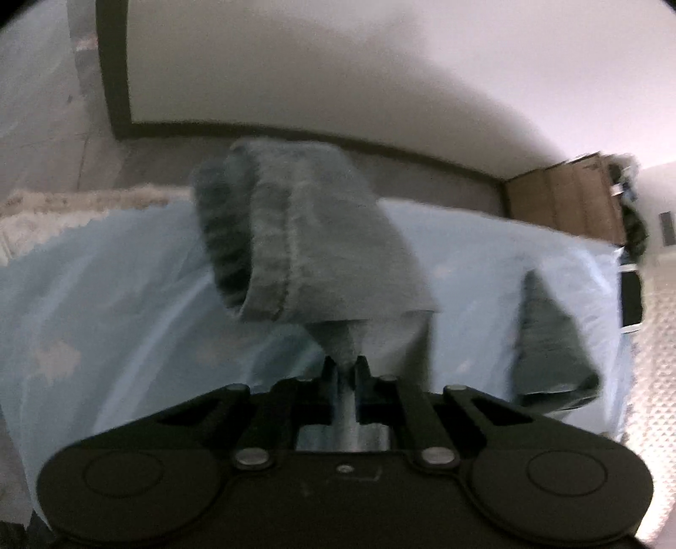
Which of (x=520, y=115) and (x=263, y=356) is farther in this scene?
(x=520, y=115)

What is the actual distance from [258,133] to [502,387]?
0.848 m

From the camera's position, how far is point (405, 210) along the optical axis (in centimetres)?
33.2

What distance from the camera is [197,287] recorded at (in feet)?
0.711

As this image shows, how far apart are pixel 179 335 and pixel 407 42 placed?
64.4 cm

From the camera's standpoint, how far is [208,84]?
54.3 cm

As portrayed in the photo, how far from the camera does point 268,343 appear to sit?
0.751ft

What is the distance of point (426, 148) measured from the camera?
986 mm

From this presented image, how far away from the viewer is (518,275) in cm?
42.9

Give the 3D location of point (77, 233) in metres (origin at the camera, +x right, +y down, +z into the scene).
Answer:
(-0.206, -0.042, 0.175)

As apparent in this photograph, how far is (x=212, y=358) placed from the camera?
0.710 feet

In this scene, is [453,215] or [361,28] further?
[361,28]

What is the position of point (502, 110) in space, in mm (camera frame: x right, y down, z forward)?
(463, -512, 716)

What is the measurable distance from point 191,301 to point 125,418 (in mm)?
106

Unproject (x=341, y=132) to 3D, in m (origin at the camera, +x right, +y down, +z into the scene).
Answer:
(-0.005, -0.463, 0.859)

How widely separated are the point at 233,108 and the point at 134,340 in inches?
26.95

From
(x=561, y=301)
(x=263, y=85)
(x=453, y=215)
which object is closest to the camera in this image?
(x=453, y=215)

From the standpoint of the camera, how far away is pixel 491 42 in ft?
1.457

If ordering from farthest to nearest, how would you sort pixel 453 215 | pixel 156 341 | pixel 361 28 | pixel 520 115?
pixel 520 115 > pixel 361 28 > pixel 453 215 > pixel 156 341

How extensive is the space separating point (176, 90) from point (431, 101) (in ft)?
2.078

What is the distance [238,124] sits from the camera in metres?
0.731

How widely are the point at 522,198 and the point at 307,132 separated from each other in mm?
1020

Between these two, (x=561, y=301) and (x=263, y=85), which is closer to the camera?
(x=561, y=301)
